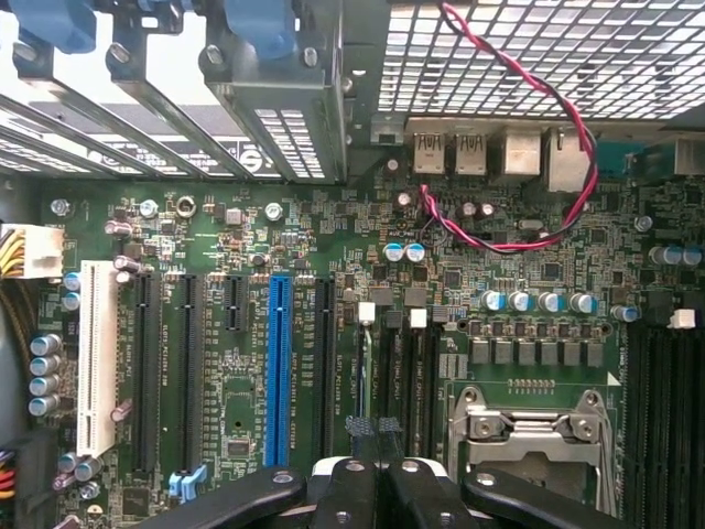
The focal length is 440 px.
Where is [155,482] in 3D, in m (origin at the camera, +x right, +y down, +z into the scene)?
(-0.092, 0.100, 0.203)

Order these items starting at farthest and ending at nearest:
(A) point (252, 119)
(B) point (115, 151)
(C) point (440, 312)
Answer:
(C) point (440, 312)
(B) point (115, 151)
(A) point (252, 119)

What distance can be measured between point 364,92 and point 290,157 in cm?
3.4

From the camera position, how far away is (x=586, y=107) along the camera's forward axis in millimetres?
153

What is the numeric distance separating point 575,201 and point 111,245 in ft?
0.705

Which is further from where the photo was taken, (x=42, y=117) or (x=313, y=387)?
(x=313, y=387)

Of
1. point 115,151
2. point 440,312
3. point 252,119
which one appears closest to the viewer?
point 252,119

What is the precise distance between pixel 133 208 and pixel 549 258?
196 mm

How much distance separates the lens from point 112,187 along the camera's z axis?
20.3 cm

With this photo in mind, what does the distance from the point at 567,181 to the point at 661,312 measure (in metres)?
0.071

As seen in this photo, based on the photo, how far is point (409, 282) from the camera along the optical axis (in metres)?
0.202

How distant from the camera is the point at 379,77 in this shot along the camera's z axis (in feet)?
0.435

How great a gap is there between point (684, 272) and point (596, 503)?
11.4cm

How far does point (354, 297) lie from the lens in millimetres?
201

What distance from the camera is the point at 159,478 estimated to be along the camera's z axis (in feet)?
0.665

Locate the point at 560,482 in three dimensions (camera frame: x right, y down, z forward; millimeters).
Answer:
(96, 98, 198)

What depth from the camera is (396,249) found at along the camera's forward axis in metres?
0.193

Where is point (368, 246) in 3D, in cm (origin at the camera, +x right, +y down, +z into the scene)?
(0.8, -1.1, 20.2)

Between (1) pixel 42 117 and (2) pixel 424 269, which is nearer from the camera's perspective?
(1) pixel 42 117

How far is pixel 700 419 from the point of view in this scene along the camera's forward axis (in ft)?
0.654

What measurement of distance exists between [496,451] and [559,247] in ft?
0.320

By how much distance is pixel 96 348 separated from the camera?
19.1 cm
